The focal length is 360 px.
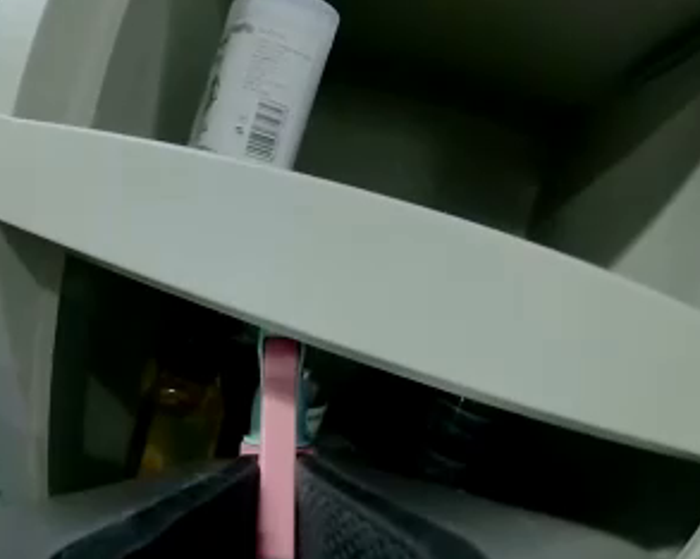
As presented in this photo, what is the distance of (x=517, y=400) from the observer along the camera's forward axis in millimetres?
68

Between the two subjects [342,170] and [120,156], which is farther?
[342,170]

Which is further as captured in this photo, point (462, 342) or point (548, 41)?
point (548, 41)

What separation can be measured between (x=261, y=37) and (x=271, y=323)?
114mm

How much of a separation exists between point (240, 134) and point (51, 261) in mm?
82

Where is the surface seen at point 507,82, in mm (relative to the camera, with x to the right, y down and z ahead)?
(182, -216, 370)

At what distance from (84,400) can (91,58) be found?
13.8 cm

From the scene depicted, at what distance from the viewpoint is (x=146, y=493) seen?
7.0cm

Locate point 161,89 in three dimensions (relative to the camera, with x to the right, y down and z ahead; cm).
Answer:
(-9.4, -9.9, 15.6)

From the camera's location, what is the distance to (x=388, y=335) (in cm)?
6.8

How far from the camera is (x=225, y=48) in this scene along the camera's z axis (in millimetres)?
122

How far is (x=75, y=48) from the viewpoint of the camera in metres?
0.079

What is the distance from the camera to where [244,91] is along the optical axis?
0.405ft

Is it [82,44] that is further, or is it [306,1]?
[306,1]

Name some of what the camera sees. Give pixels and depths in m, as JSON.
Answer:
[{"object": "barcode", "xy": [266, 130], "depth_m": 0.130}, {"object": "open grey metal locker", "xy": [514, 321], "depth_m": 0.067}]

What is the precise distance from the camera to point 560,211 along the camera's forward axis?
38.6 cm

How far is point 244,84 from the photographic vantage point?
123 millimetres
